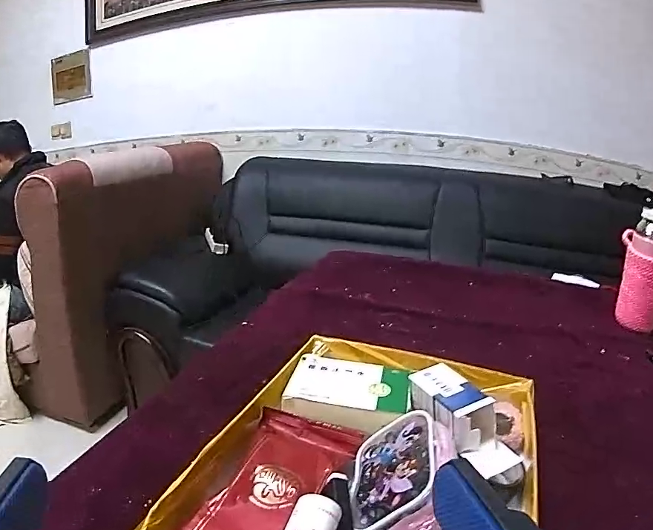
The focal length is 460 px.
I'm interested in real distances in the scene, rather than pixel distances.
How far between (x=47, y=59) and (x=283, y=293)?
2448 millimetres

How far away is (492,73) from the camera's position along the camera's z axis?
1.67 metres

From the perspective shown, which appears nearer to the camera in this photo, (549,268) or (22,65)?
(549,268)

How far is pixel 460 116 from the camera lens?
1.76m

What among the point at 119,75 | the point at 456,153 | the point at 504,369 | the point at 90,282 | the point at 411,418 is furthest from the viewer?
the point at 119,75

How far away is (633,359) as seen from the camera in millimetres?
525

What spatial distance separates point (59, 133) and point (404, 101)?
6.170 ft

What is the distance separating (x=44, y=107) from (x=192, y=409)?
2599mm

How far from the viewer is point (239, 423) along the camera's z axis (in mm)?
323

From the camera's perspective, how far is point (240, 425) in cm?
32.5

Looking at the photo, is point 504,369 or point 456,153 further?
point 456,153

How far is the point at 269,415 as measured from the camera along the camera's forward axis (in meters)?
0.36

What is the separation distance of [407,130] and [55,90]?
193.6cm

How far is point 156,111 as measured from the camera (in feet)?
6.79

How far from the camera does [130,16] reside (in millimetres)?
1932

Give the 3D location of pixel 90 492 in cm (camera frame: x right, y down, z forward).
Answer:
(-16.9, 16.5, 27.0)

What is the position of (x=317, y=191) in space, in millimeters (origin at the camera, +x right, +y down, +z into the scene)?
(-28, -280, 1733)

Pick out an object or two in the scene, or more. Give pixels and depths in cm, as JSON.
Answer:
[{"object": "person", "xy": [7, 216], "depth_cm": 128.1}, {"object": "white-and-green box", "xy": [348, 390], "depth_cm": 36.6}, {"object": "patterned pouch", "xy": [392, 482], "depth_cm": 26.4}, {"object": "black sofa", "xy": [392, 216], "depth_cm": 166.6}, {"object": "red packet", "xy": [266, 512], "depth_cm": 25.4}, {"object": "blue-and-white box", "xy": [452, 397], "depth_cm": 32.6}]
